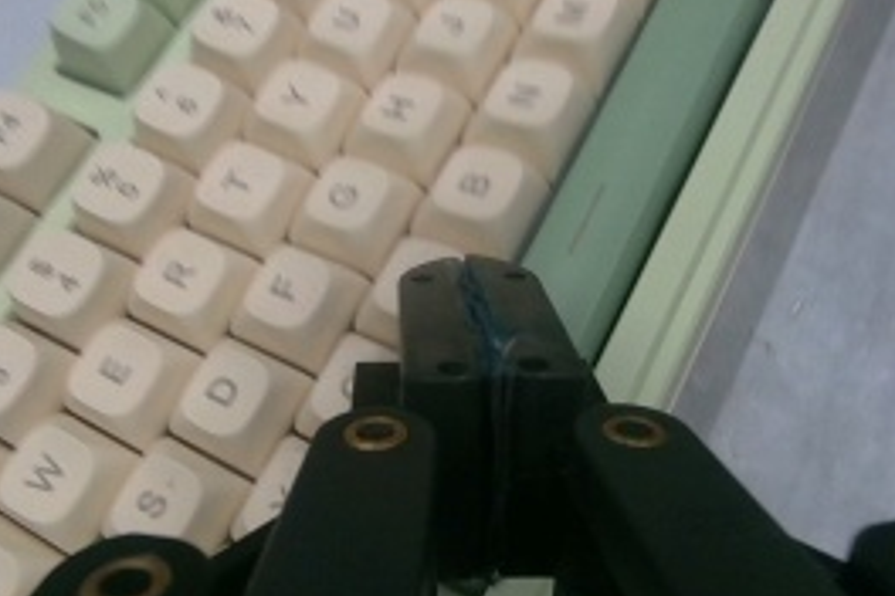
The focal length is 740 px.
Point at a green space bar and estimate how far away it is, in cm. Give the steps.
Pixel: (625, 174)
Edge pixels: (594, 128), (685, 173)
Size in pixels = √((685 − 594)² + (173 − 128)²) = 102 px
True size ≈ 1.6 cm
Distance from the camera = focal length × true size / size in pixels = 740 × 1.6 / 102 = 11.6 cm
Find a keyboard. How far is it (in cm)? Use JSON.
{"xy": [276, 130], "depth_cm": 12.8}
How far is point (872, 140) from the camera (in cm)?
13.8
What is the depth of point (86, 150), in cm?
13.9
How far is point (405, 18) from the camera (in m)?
0.136
